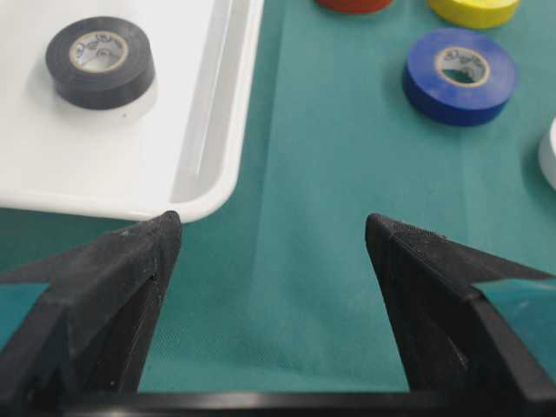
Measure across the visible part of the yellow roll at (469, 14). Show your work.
Real span ≈ 5.7 cm
Opposite edges: (438, 14), (513, 14)
Span in pixels = 513 - 438 = 75 px
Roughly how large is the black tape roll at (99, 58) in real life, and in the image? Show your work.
Real span ≈ 6.3 cm
Opposite edges: (52, 75), (150, 50)
Span in pixels = sqrt((150 - 52)^2 + (75 - 50)^2) = 101 px
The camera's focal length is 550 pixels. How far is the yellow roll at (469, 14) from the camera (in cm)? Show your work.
Depth = focal length * real span / span in pixels = 550 * 5.7 / 75 = 41.8 cm
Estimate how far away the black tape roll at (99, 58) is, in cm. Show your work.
Depth = focal length * real span / span in pixels = 550 * 6.3 / 101 = 34.3 cm
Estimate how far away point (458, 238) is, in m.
0.33
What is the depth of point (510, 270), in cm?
10.8
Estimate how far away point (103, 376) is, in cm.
12.5
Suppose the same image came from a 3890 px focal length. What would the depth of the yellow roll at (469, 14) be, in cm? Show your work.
Depth = focal length * real span / span in pixels = 3890 * 5.7 / 75 = 295.6 cm
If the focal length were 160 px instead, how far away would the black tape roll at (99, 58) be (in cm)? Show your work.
Depth = focal length * real span / span in pixels = 160 * 6.3 / 101 = 10.0 cm
